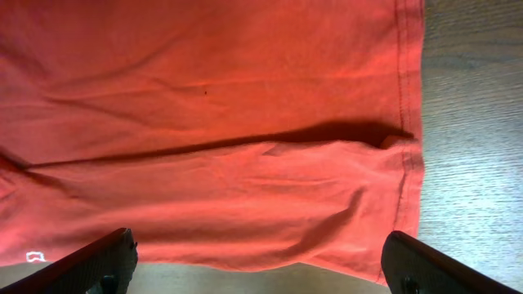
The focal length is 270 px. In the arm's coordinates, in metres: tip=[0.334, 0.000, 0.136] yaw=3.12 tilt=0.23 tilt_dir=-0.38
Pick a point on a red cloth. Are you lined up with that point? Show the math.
Red cloth: at (211, 122)
Going straight down, the gripper lands at: (296, 129)
Offset right in the image ≈ -0.079 m
Offset up in the image ≈ 0.001 m
Image right, in the arm's axes = (cos(yaw), sin(yaw)) = (cos(3.12), sin(3.12)) = (-1.000, 0.022)
Image up, in the arm's axes = (-sin(yaw), cos(yaw)) = (-0.022, -1.000)
Move = offset right × image right + offset up × image up = -0.079 × (-1.000, 0.022) + 0.001 × (-0.022, -1.000) = (0.079, -0.003) m
Target = tip + move = (0.334, 0.000) + (0.079, -0.003) = (0.413, -0.003) m
Length of the move = √(0.079² + (-0.003)²) = 0.079 m
Lined up (within 0.02 m)? 0.079 ≥ 0.02, so no
